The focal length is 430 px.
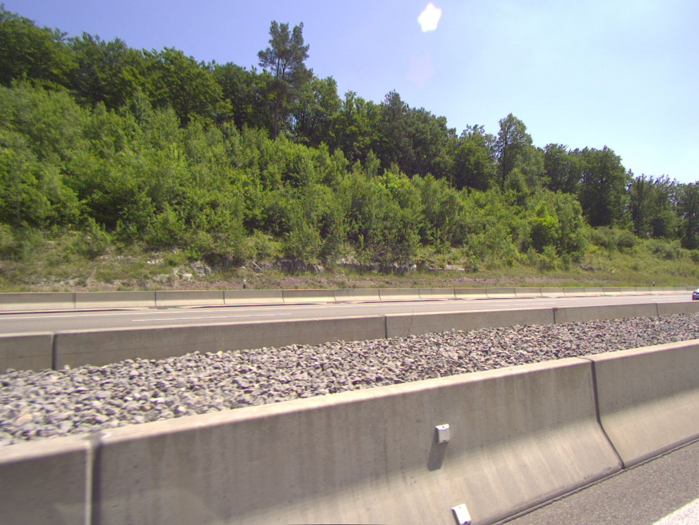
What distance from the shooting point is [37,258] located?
24173 mm

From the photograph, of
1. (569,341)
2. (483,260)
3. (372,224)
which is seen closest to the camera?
(569,341)

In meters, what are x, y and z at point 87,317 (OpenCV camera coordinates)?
(-9.15, 1.83, 14.81)

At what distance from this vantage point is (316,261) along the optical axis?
34.0m

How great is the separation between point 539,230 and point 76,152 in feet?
163

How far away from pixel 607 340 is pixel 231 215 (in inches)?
1262

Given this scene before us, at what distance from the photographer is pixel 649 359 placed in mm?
4042

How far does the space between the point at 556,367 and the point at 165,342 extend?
11.1 ft

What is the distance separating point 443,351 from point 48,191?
30.6 meters

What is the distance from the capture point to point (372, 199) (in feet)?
136

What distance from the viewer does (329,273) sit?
3361cm

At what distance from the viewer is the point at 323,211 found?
1548 inches

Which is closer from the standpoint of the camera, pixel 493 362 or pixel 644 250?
pixel 493 362

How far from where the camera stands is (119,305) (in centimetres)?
2044

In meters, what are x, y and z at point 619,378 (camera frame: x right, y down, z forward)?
(2.31, 0.95, 3.73)

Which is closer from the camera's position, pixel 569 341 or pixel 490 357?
pixel 490 357

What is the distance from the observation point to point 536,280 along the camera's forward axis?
45.1 metres

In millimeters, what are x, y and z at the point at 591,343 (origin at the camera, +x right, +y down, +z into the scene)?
(2955, 955, 5319)

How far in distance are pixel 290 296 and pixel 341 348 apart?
70.4 feet

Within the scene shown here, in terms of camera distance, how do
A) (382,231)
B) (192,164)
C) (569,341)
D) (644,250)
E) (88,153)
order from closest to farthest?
(569,341)
(88,153)
(192,164)
(382,231)
(644,250)

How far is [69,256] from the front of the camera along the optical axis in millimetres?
25247

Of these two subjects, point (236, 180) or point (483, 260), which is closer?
point (236, 180)

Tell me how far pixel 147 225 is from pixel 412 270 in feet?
73.0
